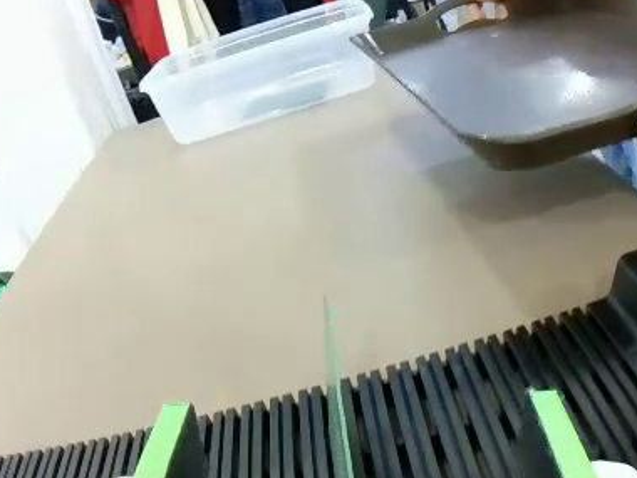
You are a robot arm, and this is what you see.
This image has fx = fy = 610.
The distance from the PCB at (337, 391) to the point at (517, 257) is 16.8 centimeters.
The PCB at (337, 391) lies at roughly 28.9 centimeters from the camera.
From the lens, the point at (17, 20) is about 174.2 centimeters away.
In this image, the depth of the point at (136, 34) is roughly 206.9 centimeters.
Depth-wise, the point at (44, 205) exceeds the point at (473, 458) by 173.3 centimeters.
